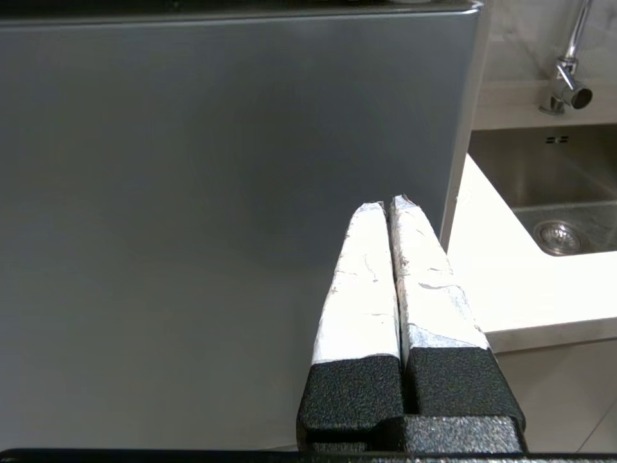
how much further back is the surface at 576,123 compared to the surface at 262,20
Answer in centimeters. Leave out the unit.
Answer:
66.0
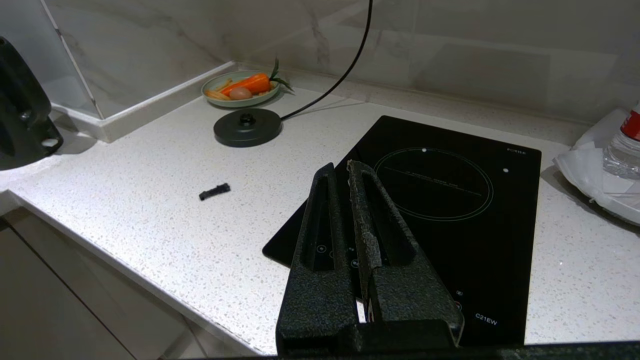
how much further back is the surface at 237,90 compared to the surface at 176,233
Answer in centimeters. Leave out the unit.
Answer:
29.2
